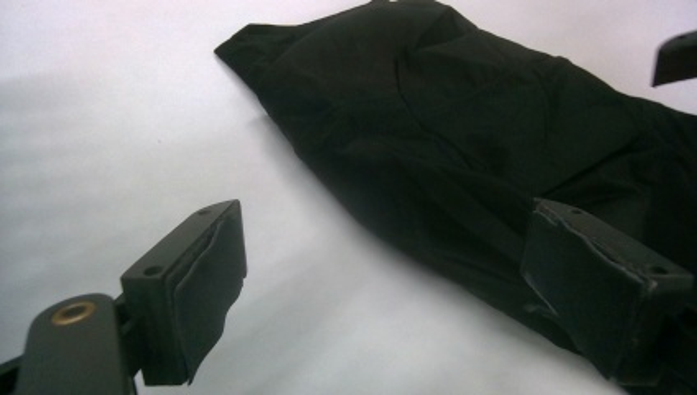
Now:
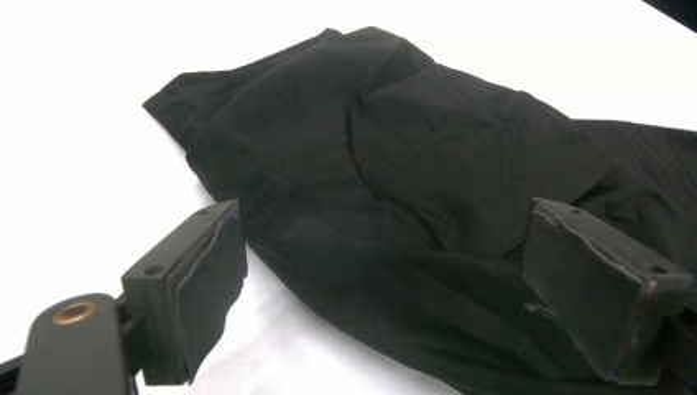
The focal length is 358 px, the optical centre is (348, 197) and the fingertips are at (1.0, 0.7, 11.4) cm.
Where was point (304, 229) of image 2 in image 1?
[360, 145]
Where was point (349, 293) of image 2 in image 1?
[393, 206]
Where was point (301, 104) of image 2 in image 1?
[356, 53]
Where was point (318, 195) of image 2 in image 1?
[372, 121]
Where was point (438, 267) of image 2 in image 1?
[477, 186]
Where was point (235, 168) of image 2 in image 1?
[298, 97]
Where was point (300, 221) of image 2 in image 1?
[356, 140]
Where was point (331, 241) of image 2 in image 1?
[383, 153]
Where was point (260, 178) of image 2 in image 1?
[322, 103]
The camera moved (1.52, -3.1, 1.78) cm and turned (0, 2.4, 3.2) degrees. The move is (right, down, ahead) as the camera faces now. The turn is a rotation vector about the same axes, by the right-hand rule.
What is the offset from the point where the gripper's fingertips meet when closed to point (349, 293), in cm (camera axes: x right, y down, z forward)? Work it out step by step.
Same point in image 1: (393, 206)
Lens distortion: small
Without the rotation = (393, 206) rotated by (0, -2.4, -3.2) degrees = (378, 204)
Disparity in y = 204 - 293 = -89 px
Pixels from centre = 204 - 197 = 7 px
Depth = (focal length × move down - pixels from centre × move ahead) / disparity = (358 × (-3.1) - 7 × 1.78) / (-89) = (-1109.8 - 12.46) / (-89) = -1122.26 / (-89) = 12.6 cm
Right of the camera = (x - centre x) × depth / focal length = (349 - 348) × 12.6 / 358 = 0.0 cm
Down from the camera = (y - centre y) × depth / focal length = (293 - 197) × 12.6 / 358 = 3.4 cm
From the fingertips = (right, down, depth) - fingertips = (0.0, 3.4, 12.6) - (1.0, 0.7, 11.4) = (-1.0, 2.7, 1.2) cm
Between the fingers? no
